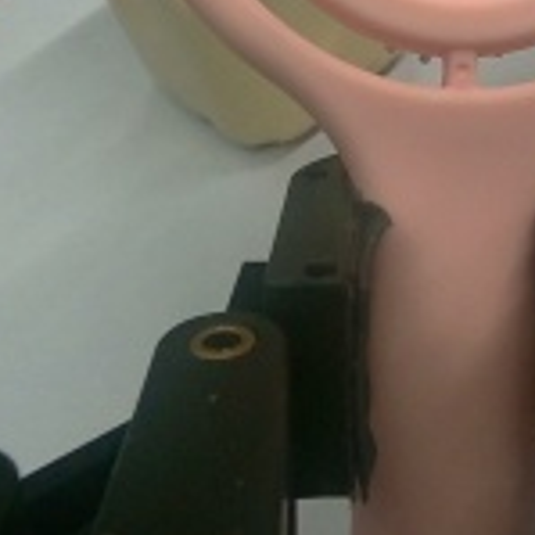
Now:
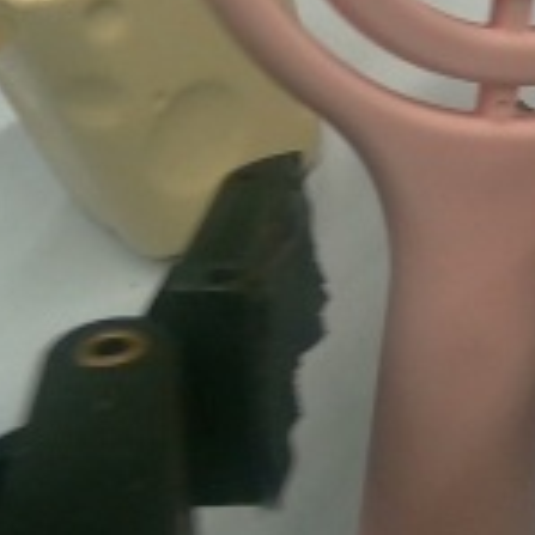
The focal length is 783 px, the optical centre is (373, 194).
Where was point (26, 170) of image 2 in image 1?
[113, 59]
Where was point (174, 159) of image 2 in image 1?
hidden
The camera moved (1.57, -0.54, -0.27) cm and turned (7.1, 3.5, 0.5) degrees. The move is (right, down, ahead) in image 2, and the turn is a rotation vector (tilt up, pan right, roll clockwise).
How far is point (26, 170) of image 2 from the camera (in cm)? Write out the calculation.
In image 1: (113, 59)
Lens distortion: small
Without the rotation = (113, 59) rotated by (-7.1, -3.5, -0.5) degrees = (62, 158)
Parallax in x = 62 - 26 = 36 px
Pixels from centre = 62 - 373 = -311 px
Depth = (focal length * move right - pixels from centre * move ahead) / parallax = (783 * 1.57 - (-311) * (-0.27)) / 36 = (1229.31 - 83.97) / 36 = 1145.34 / 36 = 31.8 cm
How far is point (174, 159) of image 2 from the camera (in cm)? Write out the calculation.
In image 1: hidden, so can't triangulate
Depth ≈ 23.5 cm
